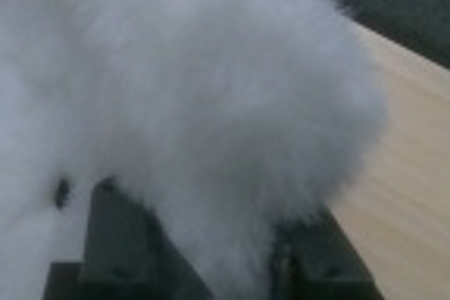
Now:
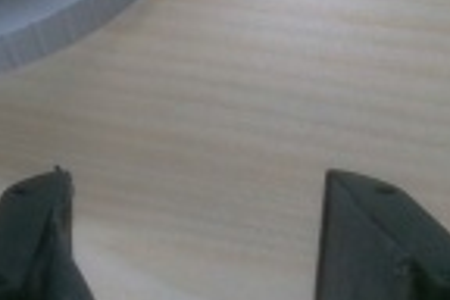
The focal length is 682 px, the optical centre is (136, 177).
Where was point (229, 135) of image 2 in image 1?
out of view
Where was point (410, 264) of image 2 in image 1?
on the gripper
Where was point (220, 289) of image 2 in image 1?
out of view
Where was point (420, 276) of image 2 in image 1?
on the gripper
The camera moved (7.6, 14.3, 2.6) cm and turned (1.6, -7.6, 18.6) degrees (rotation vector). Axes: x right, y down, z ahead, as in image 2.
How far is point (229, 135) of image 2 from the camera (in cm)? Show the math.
Match in image 1: out of view, so can't triangulate
Depth by eye ~ 19.8 cm
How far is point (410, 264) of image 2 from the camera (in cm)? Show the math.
Match in image 1: it moves with the camera, so can't triangulate
Depth by eye ~ 7.6 cm
